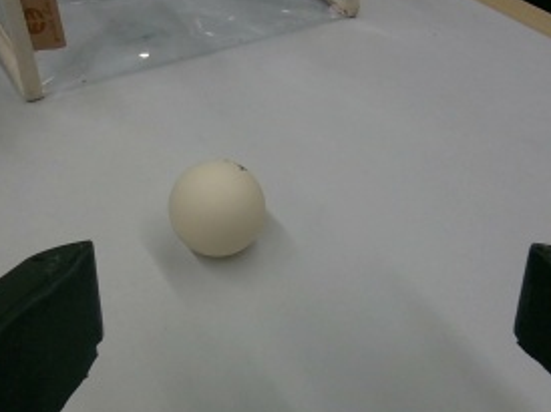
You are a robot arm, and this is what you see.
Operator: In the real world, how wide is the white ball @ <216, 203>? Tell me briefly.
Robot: Approximately 0.04 meters.
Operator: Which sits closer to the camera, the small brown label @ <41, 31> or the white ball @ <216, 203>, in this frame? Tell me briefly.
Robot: Pretty sure it's the white ball.
